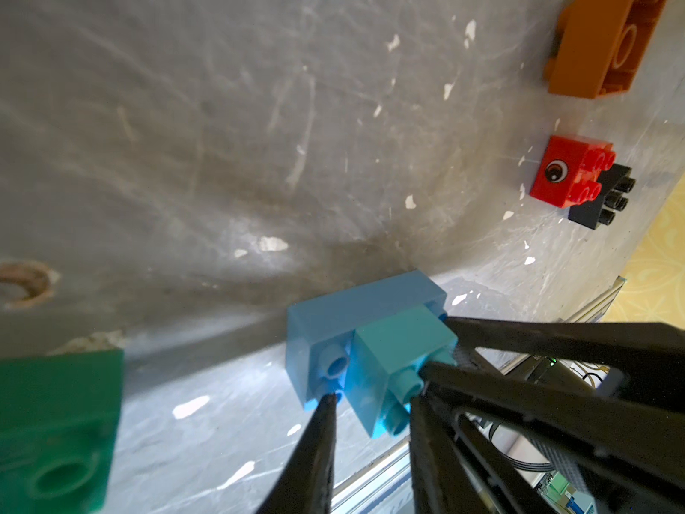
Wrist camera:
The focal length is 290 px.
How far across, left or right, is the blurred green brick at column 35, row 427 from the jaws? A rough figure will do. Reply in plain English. Best guess: 6 centimeters left.
